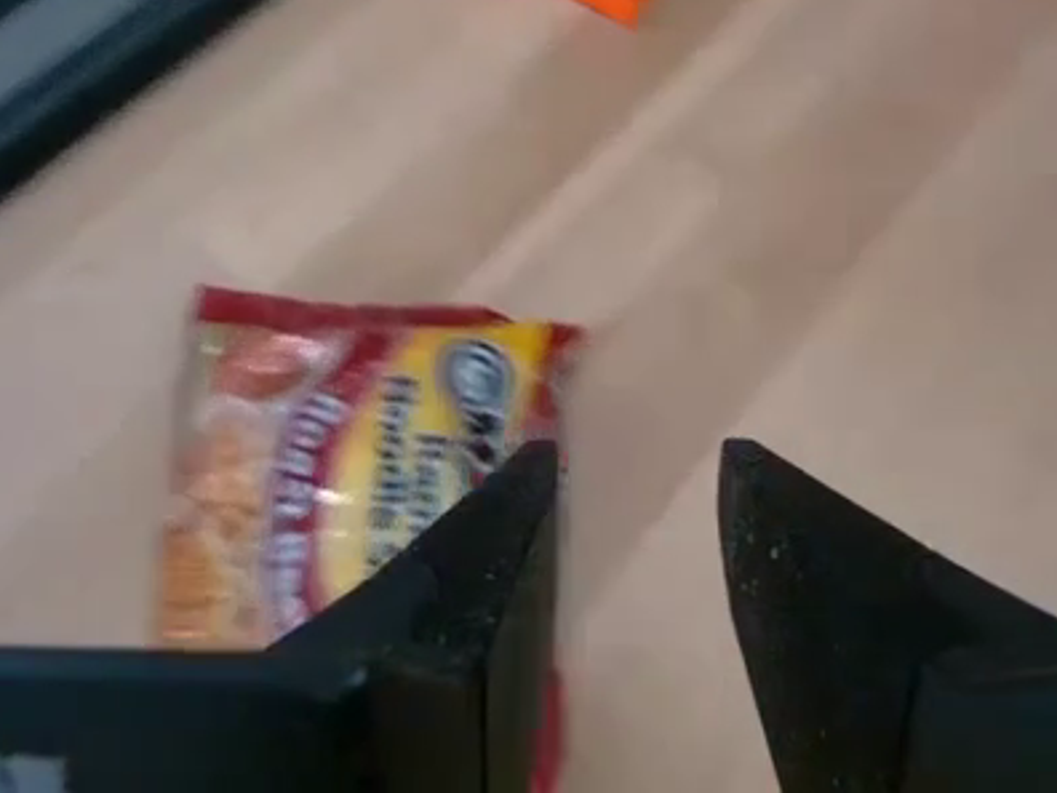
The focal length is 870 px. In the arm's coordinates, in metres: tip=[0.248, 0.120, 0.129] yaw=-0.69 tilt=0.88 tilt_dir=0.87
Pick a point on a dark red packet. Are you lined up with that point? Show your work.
Dark red packet: at (348, 460)
Going straight down, the gripper lands at: (592, 657)
Gap right in the picture ≈ -0.059 m
Gap up in the picture ≈ 0.038 m
Picture right, in the arm's axes = (cos(yaw), sin(yaw)) = (cos(-0.69), sin(-0.69)) = (0.771, -0.637)
Picture up, in the arm's axes = (-sin(yaw), cos(yaw)) = (0.637, 0.771)
Move = gap right × picture right + gap up × picture up = -0.059 × (0.771, -0.637) + 0.038 × (0.637, 0.771) = (-0.021, 0.067) m
Target = tip + move = (0.248, 0.120) + (-0.021, 0.067) = (0.227, 0.187) m
Length of the move = √((-0.021)² + 0.067²) = 0.070 m
Lined up (within 0.02 m)? 0.070 ≥ 0.02, so no
